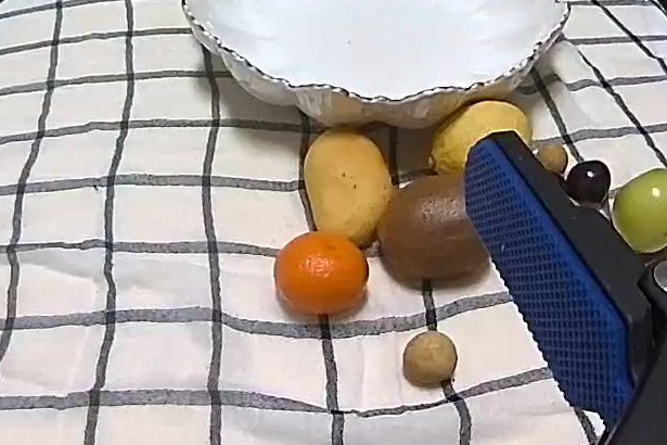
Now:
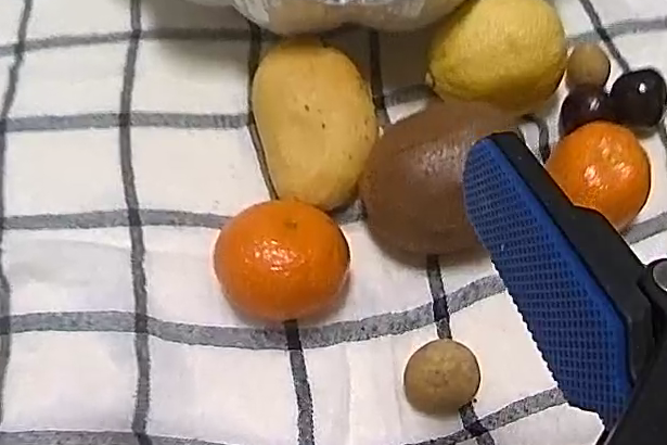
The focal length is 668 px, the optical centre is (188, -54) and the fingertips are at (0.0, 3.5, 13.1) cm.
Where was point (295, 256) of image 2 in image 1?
[333, 263]
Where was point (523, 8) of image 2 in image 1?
[502, 114]
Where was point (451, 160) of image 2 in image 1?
[442, 203]
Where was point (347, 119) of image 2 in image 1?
[372, 184]
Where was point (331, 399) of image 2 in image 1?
[350, 373]
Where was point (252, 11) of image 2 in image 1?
[309, 106]
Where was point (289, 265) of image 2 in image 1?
[328, 268]
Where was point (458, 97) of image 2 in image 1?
[450, 173]
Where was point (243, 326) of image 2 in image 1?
[289, 321]
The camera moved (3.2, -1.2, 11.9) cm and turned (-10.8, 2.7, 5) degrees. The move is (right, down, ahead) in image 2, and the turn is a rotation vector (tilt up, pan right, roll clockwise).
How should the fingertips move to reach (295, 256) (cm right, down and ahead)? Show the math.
Same point in image 1: (333, 263)
Lens distortion: too large to triangulate
Depth by eye ≈ 20.4 cm
Right of the camera ≈ 3.6 cm
Down from the camera ≈ 10.3 cm
From the fingertips = (right, down, depth) - fingertips = (3.6, 10.3, 20.4) - (0.0, 3.5, 13.1) = (3.6, 6.8, 7.3) cm
Between the fingers? no
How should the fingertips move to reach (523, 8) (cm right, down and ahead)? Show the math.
Same point in image 1: (502, 114)
Lens distortion: too large to triangulate
Depth by eye ≈ 25.1 cm
Right of the camera ≈ 13.9 cm
Down from the camera ≈ 2.5 cm
From the fingertips = (right, down, depth) - fingertips = (13.9, 2.5, 25.1) - (0.0, 3.5, 13.1) = (13.9, -1.0, 12.0) cm
Between the fingers? no
